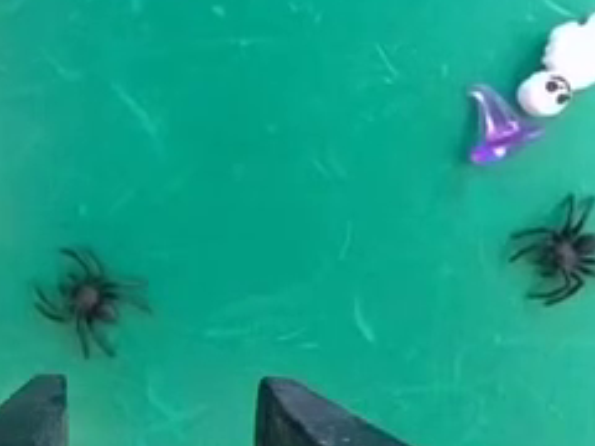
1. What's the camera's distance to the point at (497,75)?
26.2 centimetres or so.
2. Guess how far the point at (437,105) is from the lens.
Roughly 25.8 centimetres from the viewpoint.
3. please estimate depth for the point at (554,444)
Its depth is about 26.7 centimetres.
